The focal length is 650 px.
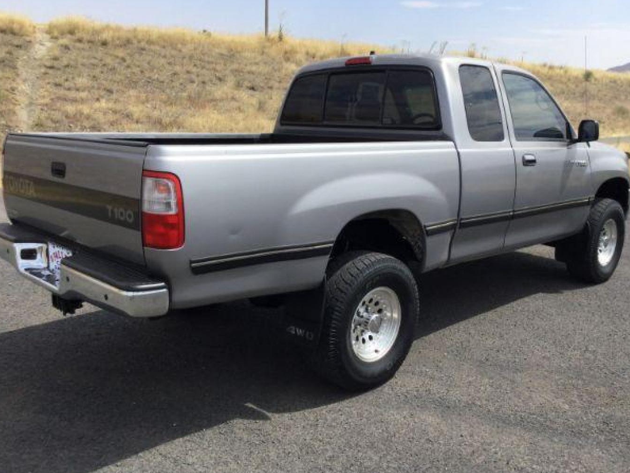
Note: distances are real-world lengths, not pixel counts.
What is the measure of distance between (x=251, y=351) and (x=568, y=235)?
3065 mm

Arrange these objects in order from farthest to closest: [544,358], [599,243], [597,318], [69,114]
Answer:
[69,114]
[599,243]
[597,318]
[544,358]

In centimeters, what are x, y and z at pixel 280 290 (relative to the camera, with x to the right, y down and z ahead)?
(-18, 28, 338)

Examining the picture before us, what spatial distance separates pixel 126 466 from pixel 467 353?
2.43 meters

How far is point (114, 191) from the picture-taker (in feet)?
10.1

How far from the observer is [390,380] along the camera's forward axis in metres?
4.02

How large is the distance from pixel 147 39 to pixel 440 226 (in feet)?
97.8

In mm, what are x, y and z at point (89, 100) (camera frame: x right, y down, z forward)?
(-7576, -4553, 21711)

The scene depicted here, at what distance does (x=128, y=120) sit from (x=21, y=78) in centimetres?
559

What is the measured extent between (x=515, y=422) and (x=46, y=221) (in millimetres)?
2850

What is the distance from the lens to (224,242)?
120 inches

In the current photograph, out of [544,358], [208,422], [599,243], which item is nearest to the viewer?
[208,422]

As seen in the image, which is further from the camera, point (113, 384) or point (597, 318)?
point (597, 318)

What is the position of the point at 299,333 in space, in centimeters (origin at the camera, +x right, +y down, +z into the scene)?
(-8, 54, 363)

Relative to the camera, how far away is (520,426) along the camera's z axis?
3466mm

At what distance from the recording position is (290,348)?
451cm

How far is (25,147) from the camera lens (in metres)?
3.82

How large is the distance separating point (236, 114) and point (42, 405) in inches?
774

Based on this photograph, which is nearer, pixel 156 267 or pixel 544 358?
pixel 156 267

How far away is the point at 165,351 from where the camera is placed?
4376mm

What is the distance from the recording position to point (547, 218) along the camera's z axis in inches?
208

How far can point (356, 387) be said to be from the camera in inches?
149
